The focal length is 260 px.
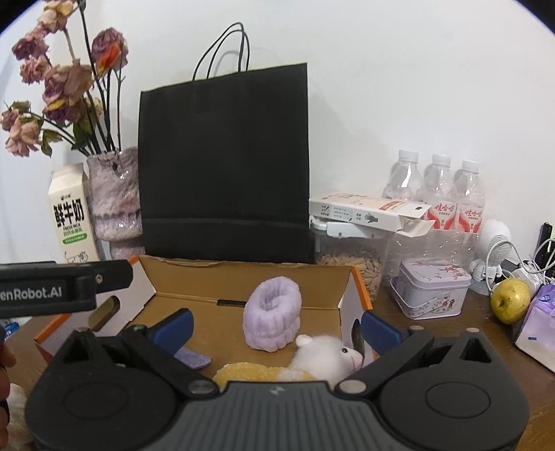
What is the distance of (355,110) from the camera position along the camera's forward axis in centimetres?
35.8

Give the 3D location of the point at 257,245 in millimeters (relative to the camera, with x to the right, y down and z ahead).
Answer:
(-28, -6, 341)

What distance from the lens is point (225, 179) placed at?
0.32 metres

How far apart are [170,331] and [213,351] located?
20.2 cm

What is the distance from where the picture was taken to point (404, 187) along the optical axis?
0.36m

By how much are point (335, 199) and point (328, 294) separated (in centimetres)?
13.1

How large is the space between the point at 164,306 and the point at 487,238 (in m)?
0.54

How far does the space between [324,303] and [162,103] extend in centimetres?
36.5

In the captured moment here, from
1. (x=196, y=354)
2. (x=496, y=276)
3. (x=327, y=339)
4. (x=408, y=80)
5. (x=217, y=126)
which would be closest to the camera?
(x=327, y=339)

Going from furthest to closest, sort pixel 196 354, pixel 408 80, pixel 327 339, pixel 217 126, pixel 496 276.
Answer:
pixel 496 276
pixel 408 80
pixel 217 126
pixel 196 354
pixel 327 339

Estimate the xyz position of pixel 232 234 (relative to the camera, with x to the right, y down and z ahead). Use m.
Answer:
(-0.061, -0.021, 0.342)

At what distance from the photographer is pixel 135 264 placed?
0.35 metres

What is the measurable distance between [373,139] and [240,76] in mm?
230

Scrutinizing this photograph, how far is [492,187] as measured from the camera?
0.35 metres

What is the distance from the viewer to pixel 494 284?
0.33 meters

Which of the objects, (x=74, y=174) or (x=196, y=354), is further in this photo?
(x=74, y=174)

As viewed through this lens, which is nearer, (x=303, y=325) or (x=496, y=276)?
(x=303, y=325)

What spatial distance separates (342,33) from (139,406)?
494 millimetres

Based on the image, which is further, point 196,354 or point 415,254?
point 415,254

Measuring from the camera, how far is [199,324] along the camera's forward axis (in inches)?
12.87

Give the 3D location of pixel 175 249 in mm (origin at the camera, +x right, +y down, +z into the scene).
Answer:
(-153, 0, 365)

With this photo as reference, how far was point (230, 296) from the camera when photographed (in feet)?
1.20

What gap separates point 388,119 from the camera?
1.162ft
